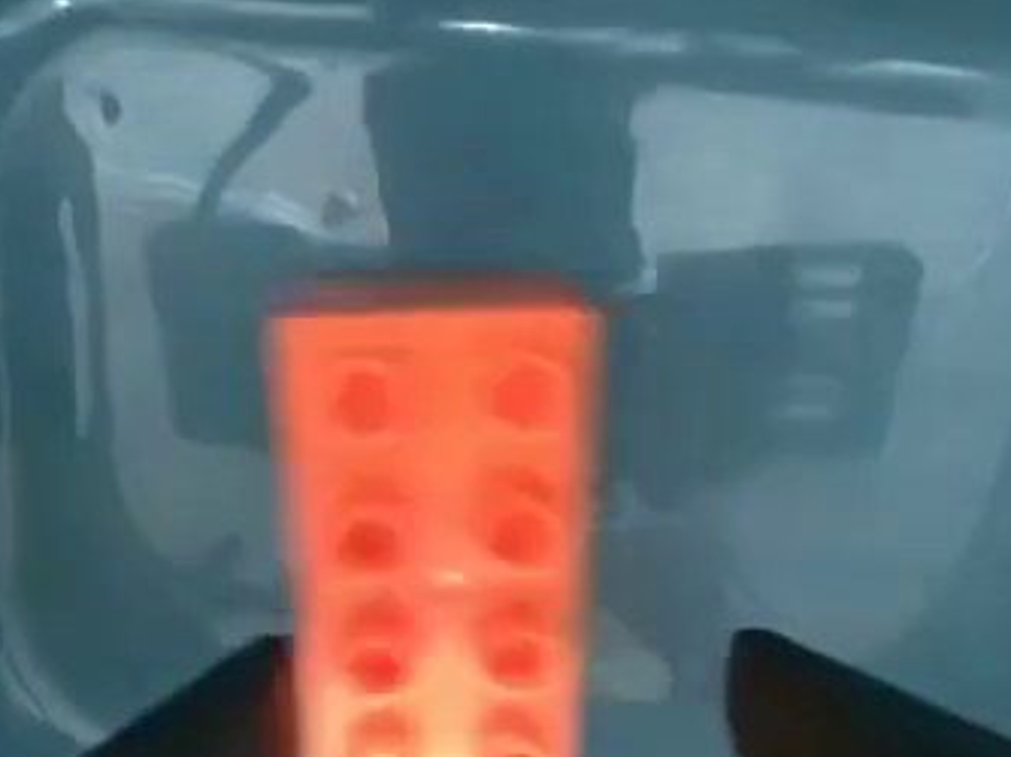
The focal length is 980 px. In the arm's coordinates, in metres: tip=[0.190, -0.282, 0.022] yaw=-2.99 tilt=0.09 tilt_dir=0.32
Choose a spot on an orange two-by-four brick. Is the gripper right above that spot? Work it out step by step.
Orange two-by-four brick: at (431, 389)
Spot straight below the gripper: (506, 686)
Offset right in the image ≈ -0.008 m
Offset up in the image ≈ 0.035 m
Image right, in the arm's axes = (cos(yaw), sin(yaw)) = (cos(-2.99), sin(-2.99)) = (-0.989, -0.151)
Image up, in the arm's axes = (-sin(yaw), cos(yaw)) = (0.151, -0.989)
Move = offset right * image right + offset up * image up = -0.008 * (-0.989, -0.151) + 0.035 * (0.151, -0.989) = (0.013, -0.033) m
New position = tip + move = (0.190, -0.282) + (0.013, -0.033) = (0.203, -0.315) m
Length of the move = sqrt(0.013^2 + (-0.033)^2) = 0.035 m
Lined up (within 0.02 m)? 0.035 >= 0.02, so no
